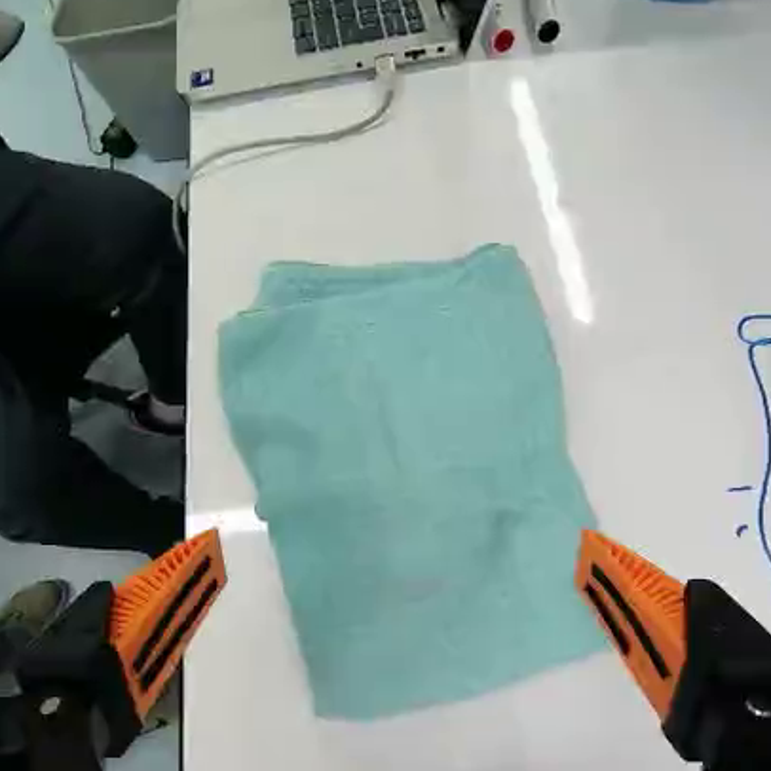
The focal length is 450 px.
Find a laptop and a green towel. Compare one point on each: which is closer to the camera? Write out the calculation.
Laptop: pixel (321, 19), depth ≈ 36.1 cm
Green towel: pixel (403, 445), depth ≈ 24.0 cm
Compare the depths: 24.0 < 36.1
Closer to the camera: green towel
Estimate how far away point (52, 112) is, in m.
1.517
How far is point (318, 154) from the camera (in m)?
0.330
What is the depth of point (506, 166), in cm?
31.6
